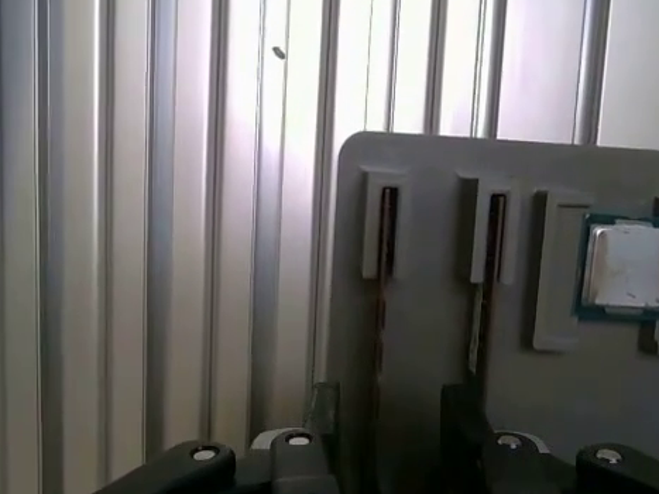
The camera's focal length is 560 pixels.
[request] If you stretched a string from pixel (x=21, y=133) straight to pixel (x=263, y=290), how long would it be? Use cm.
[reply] They're about 10.4 cm apart.
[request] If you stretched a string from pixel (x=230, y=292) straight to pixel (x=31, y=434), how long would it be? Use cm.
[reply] They're about 9.6 cm apart.
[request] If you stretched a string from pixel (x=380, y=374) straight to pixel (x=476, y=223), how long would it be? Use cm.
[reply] They're about 6.7 cm apart.
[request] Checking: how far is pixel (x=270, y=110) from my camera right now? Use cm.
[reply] Estimated at 20.5 cm.
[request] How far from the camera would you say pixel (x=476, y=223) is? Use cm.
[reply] It's 18.1 cm away.
